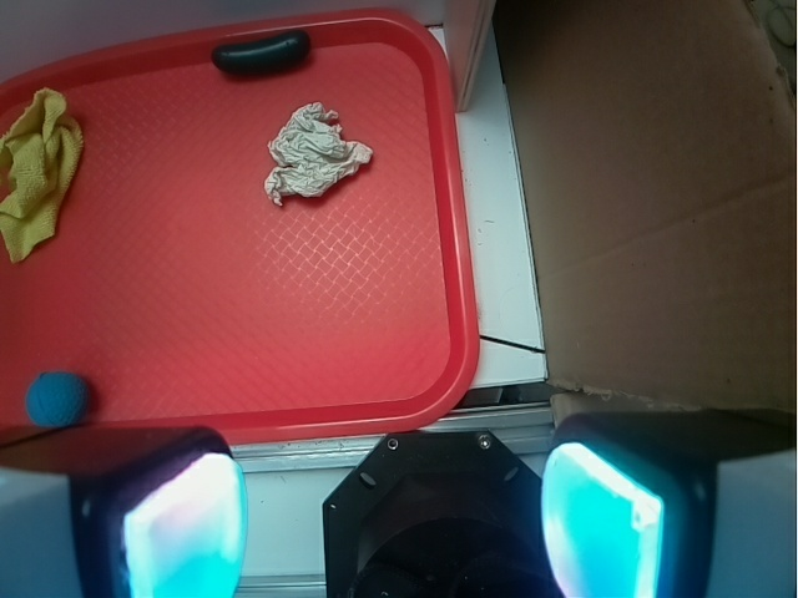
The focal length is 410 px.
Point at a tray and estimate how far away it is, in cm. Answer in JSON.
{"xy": [249, 313], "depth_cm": 29.1}
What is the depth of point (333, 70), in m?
0.305
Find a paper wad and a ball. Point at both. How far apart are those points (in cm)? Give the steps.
Paper wad: at (312, 153), depth ≈ 28.7 cm
Ball: at (56, 399), depth ≈ 26.5 cm
Offset in the image plane ≈ 24.4 cm
Depth offset = 28.7 − 26.5 = 2.2 cm
Distance = √(offset in the image plane² + depth offset²) = √(24.4² + 2.2²) = 24.5 cm
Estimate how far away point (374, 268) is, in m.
0.293
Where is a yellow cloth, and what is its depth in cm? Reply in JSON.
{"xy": [39, 168], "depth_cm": 28.5}
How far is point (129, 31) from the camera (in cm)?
29.4
